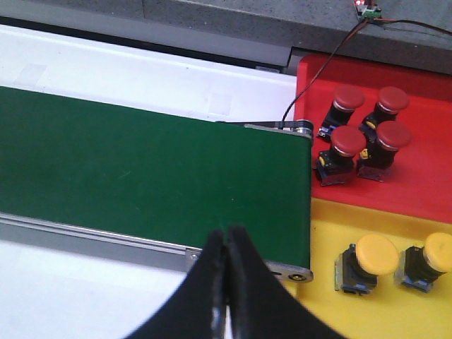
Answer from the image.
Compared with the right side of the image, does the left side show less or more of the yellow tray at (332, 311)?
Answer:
Less.
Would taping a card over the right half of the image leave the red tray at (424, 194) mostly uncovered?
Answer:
No.
